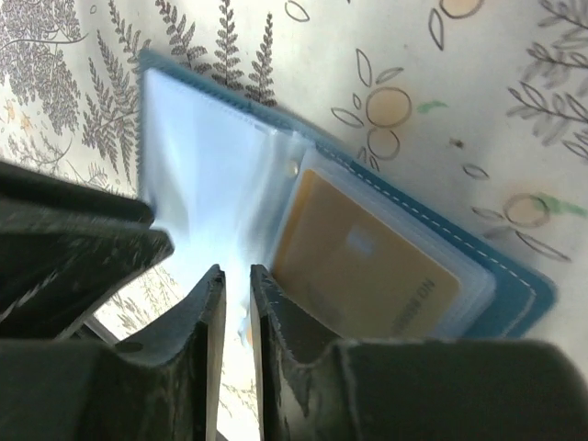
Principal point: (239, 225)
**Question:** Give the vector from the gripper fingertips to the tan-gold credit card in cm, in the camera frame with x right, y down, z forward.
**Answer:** 3.8, -0.2, -3.1

